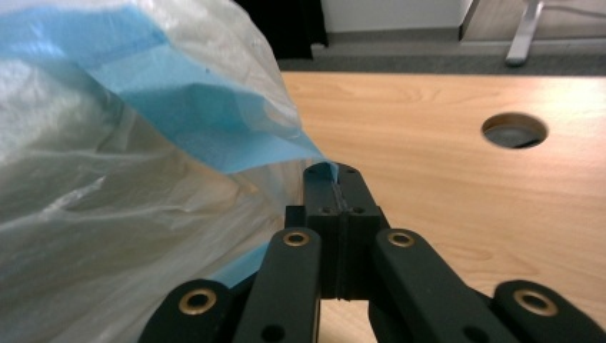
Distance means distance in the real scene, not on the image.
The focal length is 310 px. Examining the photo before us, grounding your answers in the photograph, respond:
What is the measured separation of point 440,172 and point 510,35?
156.9 cm

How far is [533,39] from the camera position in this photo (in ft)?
4.473

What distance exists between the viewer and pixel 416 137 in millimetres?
301

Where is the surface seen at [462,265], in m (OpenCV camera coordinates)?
(0.108, 0.064, 0.209)

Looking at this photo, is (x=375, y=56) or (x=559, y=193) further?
(x=375, y=56)

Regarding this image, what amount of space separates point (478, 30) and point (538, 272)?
67.00 inches

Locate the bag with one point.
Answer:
(143, 172)

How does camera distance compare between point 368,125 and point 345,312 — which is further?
point 368,125

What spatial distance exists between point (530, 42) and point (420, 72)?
447 mm

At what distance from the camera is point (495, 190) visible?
0.239m

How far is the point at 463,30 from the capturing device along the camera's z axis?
4.974 feet

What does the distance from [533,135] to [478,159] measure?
5.5 centimetres

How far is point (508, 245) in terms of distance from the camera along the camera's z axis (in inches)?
8.22

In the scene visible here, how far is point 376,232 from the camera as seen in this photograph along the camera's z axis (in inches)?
3.13

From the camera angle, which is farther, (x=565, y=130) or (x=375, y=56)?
(x=375, y=56)

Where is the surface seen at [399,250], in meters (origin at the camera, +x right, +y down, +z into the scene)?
(0.021, 0.017, 0.067)

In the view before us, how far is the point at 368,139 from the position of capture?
12.60 inches

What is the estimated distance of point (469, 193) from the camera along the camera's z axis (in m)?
0.244

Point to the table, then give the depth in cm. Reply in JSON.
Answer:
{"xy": [442, 135], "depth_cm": 29.4}
